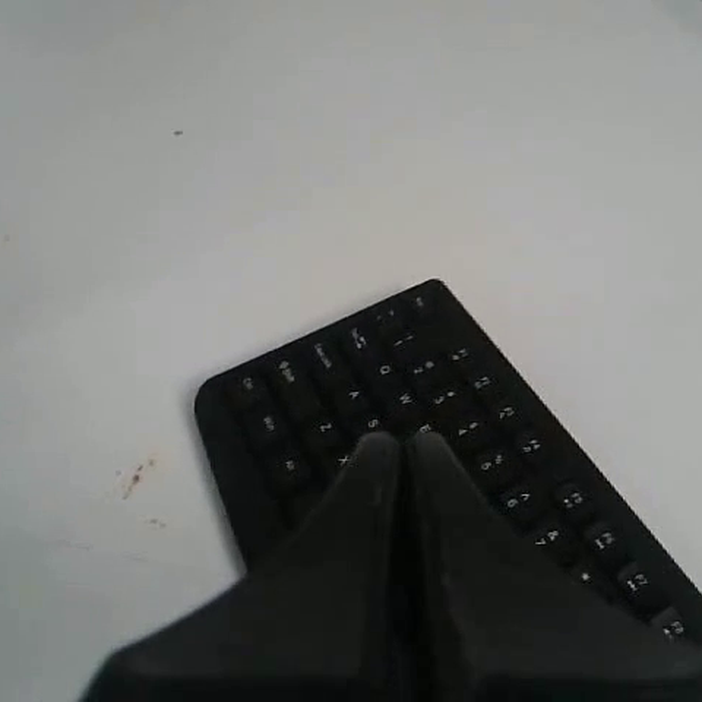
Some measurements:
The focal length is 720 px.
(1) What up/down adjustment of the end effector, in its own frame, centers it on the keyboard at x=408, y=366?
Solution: 6.5 cm down
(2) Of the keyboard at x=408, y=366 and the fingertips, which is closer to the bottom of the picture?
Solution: the fingertips
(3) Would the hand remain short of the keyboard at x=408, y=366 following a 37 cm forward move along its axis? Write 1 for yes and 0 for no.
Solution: 0
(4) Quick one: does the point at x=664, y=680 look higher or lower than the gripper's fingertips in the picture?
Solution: lower
